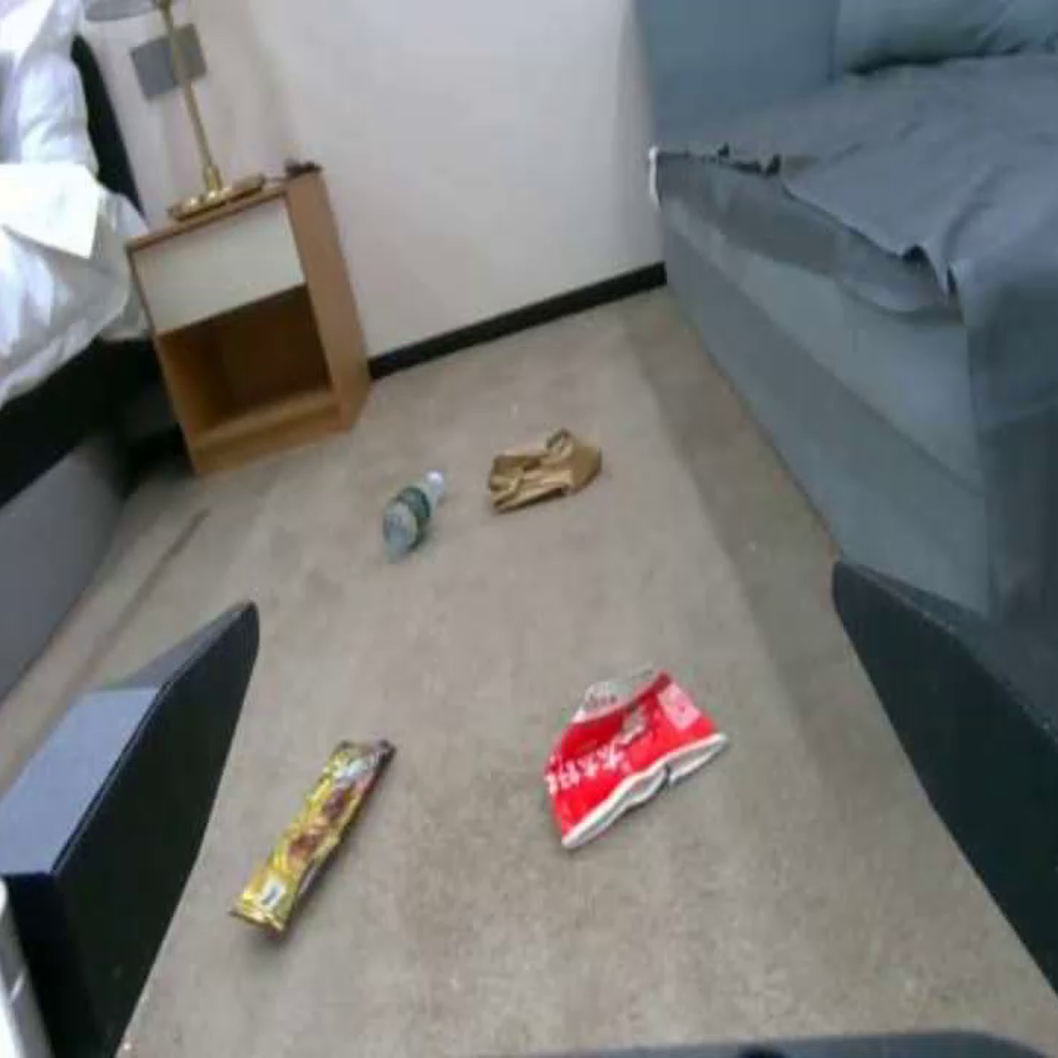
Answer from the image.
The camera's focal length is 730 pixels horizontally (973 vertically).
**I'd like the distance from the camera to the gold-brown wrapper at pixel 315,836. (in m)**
approximately 0.690 m

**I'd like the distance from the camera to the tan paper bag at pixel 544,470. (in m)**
approximately 1.130 m

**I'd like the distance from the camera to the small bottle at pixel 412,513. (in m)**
approximately 1.113 m

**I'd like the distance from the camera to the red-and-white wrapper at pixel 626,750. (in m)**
approximately 0.649 m

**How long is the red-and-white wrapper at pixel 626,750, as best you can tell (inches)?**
approximately 6.1 in

